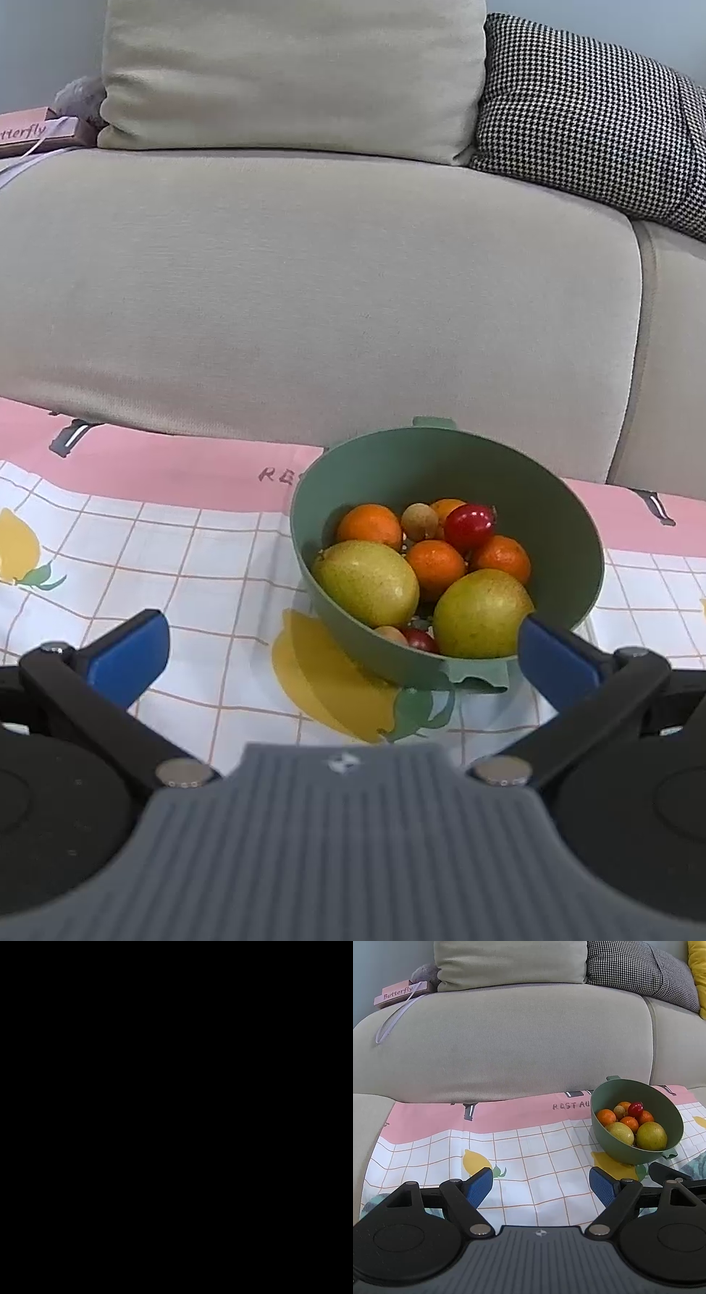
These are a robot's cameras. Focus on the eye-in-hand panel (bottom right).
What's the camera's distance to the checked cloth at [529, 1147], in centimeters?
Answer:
Approx. 38.8 cm
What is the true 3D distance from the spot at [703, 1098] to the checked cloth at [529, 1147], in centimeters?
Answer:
Approx. 64.4 cm
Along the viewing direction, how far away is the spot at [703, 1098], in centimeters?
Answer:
Approx. 52.0 cm
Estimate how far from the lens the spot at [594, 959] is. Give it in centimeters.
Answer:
Approx. 45.1 cm
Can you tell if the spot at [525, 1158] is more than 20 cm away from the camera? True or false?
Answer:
True
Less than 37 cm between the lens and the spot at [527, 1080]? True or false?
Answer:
False
